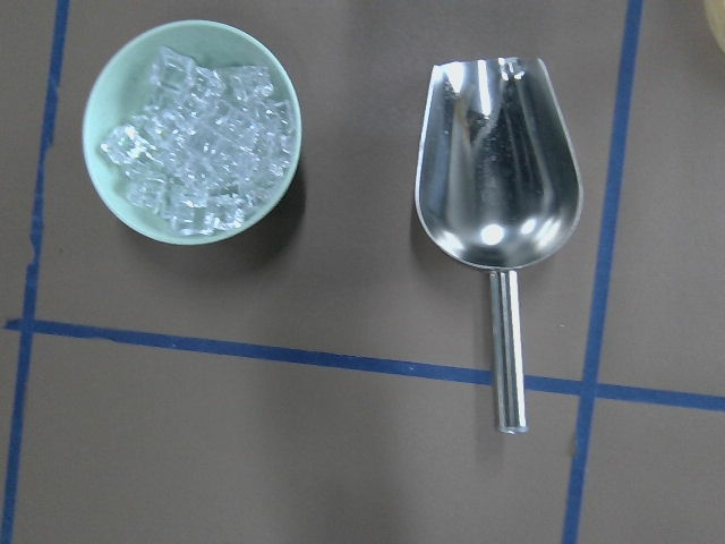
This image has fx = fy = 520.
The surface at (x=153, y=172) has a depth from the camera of 35 cm.
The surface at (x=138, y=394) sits 38 cm from the camera.
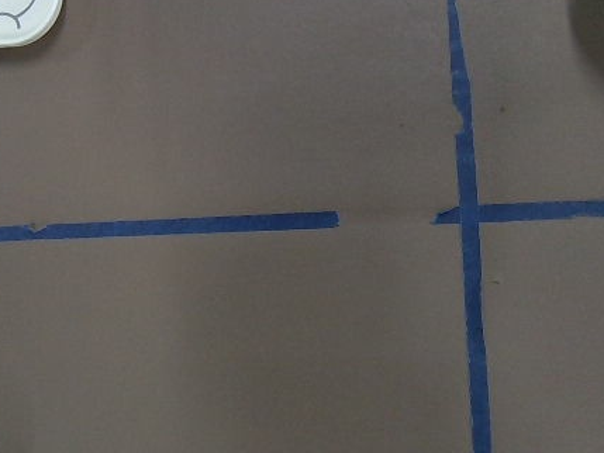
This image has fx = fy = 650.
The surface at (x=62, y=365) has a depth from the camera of 41 cm.
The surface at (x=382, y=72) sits 38 cm from the camera.
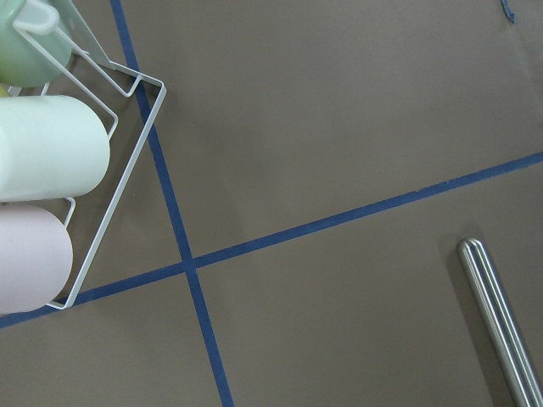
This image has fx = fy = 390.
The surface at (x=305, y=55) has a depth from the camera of 41 cm.
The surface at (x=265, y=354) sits 36 cm from the camera.
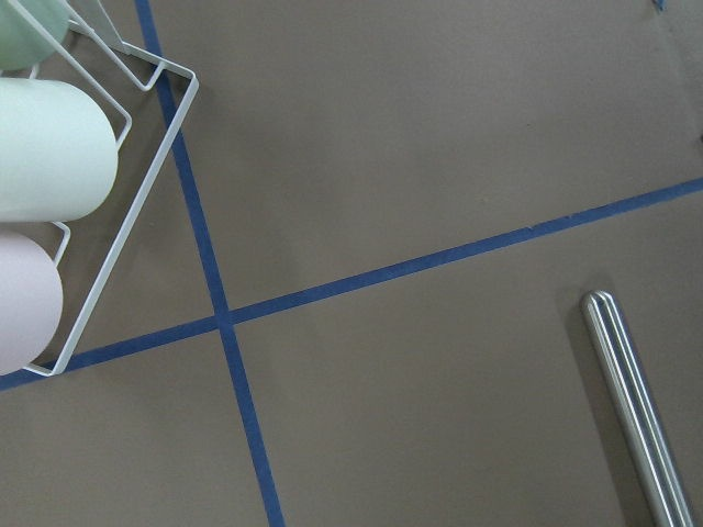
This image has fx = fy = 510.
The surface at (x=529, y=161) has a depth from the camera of 39 cm.
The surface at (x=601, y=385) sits 38 cm from the camera.
